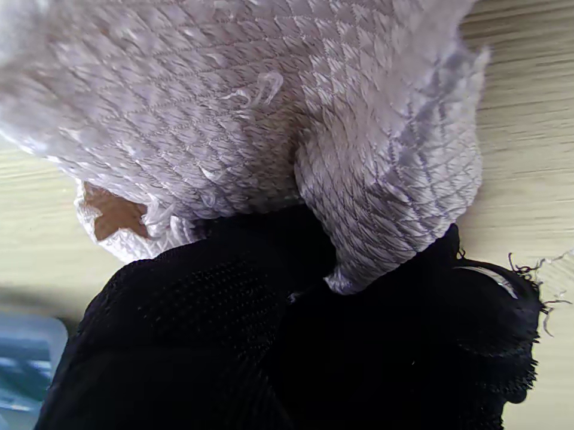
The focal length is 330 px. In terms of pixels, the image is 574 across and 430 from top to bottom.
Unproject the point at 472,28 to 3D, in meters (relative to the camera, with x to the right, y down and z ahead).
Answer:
(0.038, -0.038, 0.071)

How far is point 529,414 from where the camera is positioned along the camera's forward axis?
326 mm

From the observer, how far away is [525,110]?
86 millimetres

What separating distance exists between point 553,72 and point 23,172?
15.3cm

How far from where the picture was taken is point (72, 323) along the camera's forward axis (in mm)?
209

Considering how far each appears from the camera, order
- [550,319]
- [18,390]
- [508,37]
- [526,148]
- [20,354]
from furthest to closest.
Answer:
[18,390], [20,354], [550,319], [526,148], [508,37]

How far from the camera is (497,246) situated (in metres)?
0.127

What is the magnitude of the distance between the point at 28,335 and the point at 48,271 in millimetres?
77

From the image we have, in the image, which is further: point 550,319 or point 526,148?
point 550,319

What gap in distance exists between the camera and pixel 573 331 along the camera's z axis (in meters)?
0.182

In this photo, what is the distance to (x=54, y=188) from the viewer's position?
0.359 ft

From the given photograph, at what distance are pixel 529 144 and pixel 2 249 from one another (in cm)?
20.8

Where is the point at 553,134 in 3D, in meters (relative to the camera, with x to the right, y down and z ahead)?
(0.069, -0.021, 0.091)

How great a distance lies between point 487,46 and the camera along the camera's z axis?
0.242 ft

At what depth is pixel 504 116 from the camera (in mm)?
88

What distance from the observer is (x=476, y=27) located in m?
0.071

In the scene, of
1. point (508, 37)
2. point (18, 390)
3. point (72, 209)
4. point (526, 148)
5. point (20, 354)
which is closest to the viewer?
point (508, 37)

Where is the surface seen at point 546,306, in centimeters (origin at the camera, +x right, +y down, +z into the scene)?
(11.9, 4.2, 15.9)

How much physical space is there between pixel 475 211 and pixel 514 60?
0.051 m

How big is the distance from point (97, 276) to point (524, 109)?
0.586 feet

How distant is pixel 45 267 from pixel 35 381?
171mm

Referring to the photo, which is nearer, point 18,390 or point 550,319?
point 550,319

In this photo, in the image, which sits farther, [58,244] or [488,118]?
[58,244]
